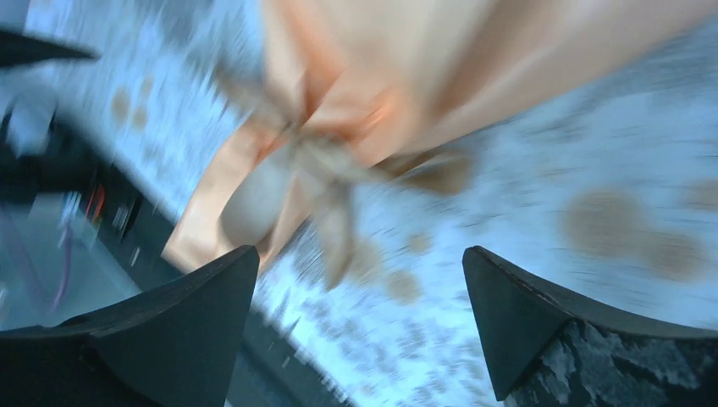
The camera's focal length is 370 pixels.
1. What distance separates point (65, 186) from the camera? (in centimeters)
42.6 centimeters
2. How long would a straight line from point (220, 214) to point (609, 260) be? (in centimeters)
27.0 centimeters
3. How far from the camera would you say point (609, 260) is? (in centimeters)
22.6 centimeters
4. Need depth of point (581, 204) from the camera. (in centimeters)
23.0 centimeters
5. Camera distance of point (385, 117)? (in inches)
9.7 inches
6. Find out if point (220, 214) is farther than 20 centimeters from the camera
yep
